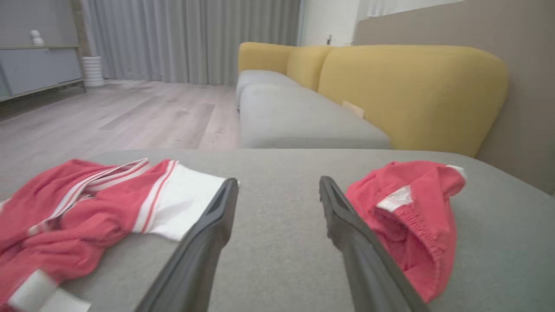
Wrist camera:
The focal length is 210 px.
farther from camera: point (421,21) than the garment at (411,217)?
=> Yes
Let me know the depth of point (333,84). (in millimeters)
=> About 1437 millimeters
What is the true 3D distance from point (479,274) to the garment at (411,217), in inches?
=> About 5.2 inches
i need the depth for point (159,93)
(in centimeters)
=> About 265.2 centimeters
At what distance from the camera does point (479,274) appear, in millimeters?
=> About 245 millimeters
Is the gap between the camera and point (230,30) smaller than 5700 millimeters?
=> Yes
